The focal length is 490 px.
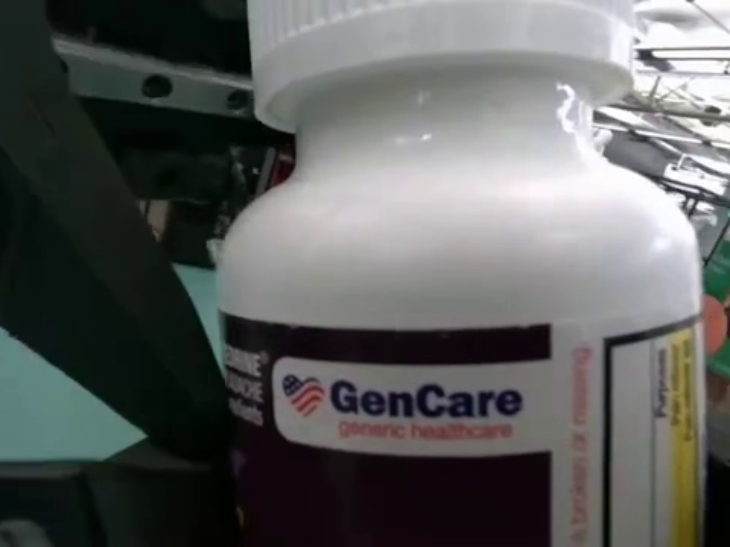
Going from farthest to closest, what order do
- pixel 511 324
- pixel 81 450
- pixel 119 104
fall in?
pixel 81 450
pixel 119 104
pixel 511 324

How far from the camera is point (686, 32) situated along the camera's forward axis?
3299mm

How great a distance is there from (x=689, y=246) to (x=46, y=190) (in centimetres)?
7.7

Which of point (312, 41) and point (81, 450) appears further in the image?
point (81, 450)

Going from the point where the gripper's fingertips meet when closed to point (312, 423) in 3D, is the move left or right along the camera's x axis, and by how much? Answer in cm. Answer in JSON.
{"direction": "left", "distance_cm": 2.0}

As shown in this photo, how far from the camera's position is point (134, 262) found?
63 millimetres

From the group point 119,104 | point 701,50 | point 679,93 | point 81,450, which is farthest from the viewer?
point 679,93

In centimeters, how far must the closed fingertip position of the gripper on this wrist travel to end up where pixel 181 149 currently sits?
8.5

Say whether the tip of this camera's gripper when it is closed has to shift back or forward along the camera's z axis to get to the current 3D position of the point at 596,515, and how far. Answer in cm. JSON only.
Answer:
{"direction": "back", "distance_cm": 6.0}

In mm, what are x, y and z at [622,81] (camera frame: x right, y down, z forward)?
(35, -26, 65)

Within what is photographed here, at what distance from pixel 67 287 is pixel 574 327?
0.193 ft

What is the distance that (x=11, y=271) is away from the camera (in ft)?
0.214

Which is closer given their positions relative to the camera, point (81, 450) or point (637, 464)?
point (637, 464)

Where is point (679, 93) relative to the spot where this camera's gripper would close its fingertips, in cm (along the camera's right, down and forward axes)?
(232.2, -136.0, 345.3)

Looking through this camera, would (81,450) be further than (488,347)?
Yes

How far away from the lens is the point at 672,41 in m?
3.384

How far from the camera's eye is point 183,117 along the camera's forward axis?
4.67 inches

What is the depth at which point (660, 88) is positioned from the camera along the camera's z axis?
143.75 inches

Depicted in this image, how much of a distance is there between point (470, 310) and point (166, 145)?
0.357ft

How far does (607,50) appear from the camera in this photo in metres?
0.059

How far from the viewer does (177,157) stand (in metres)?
0.136

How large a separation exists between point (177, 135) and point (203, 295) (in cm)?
41.2

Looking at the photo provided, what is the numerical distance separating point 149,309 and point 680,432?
6.5cm

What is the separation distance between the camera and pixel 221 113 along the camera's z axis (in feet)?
0.396

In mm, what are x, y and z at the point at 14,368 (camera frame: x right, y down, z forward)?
(-231, 63, 331)

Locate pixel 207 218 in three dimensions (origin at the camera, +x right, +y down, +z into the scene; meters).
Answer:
(-0.177, -0.063, 0.565)
